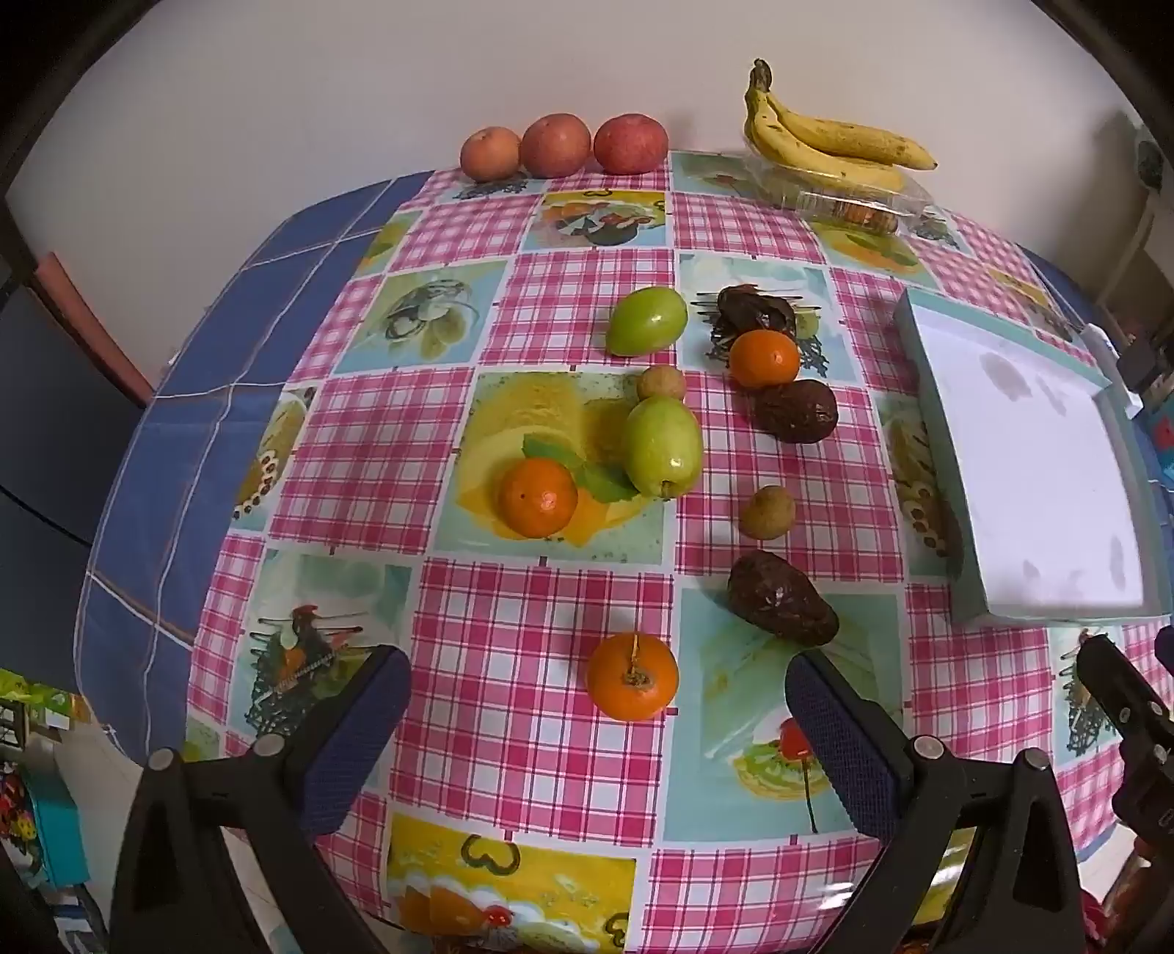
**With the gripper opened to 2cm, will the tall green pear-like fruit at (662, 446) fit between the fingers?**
no

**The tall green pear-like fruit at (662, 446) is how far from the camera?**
about 19.0cm

